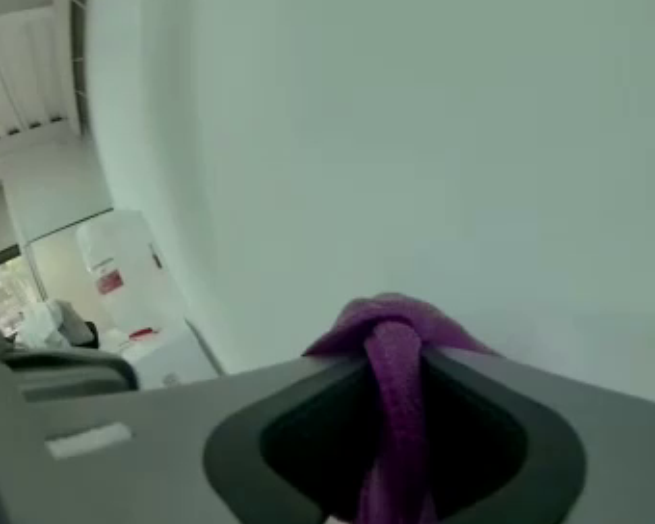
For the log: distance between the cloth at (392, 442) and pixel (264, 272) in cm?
29.8 cm.

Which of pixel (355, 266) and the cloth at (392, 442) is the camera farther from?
Pixel (355, 266).

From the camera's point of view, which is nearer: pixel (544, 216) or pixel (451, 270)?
Pixel (544, 216).

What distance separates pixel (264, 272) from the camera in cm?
37.0 cm.

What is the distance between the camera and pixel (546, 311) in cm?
13.4 cm.

